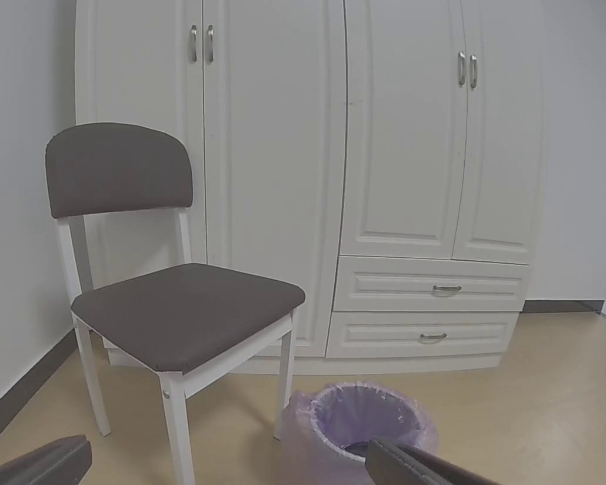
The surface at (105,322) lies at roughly 42 cm from the camera.
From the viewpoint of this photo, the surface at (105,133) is 57 cm away.
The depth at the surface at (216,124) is 82 cm.
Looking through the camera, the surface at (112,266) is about 84 cm away.
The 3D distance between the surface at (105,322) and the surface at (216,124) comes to 62 cm.
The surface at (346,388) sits 64 cm from the camera.
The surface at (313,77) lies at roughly 84 cm from the camera.
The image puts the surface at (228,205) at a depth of 87 cm.
